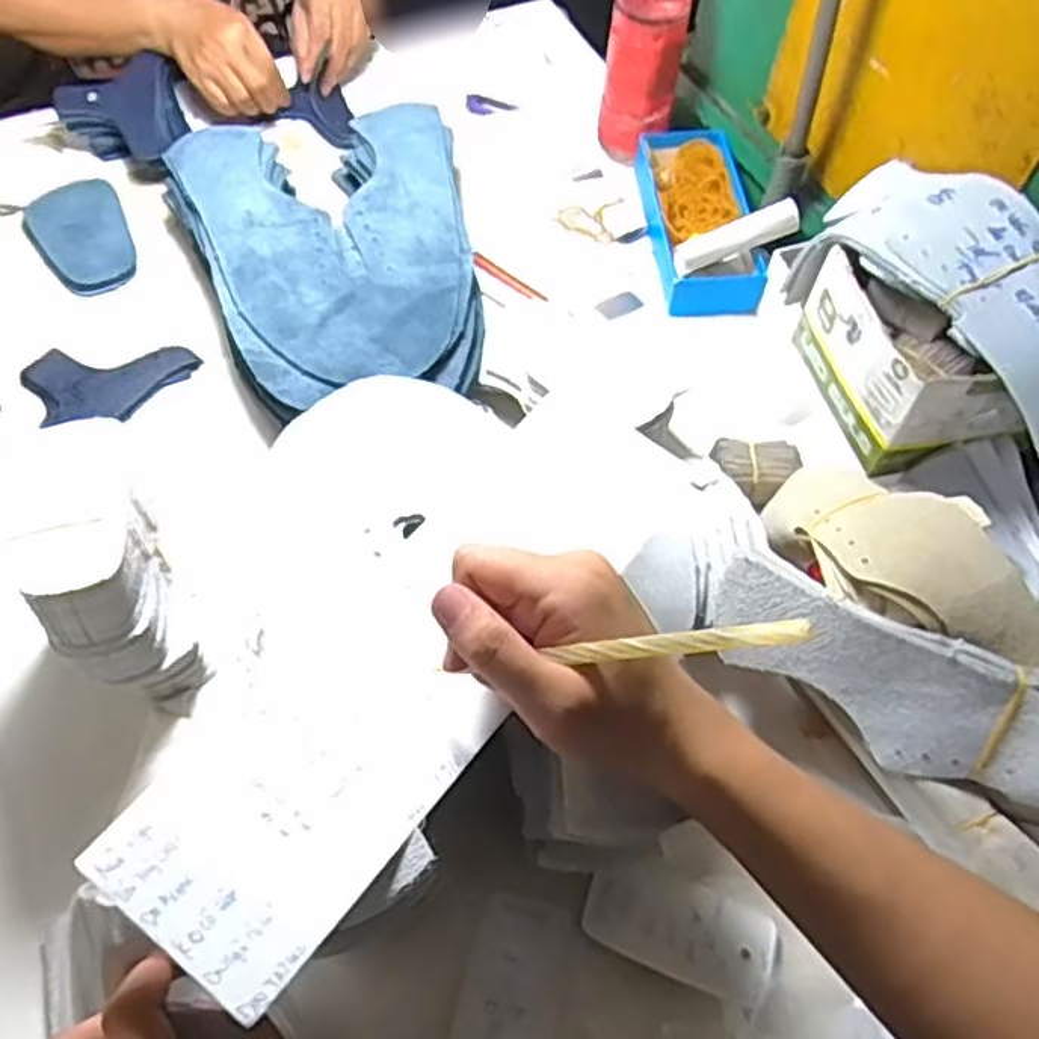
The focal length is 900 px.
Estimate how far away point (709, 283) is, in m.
0.746
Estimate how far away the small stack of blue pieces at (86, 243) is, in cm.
72.8
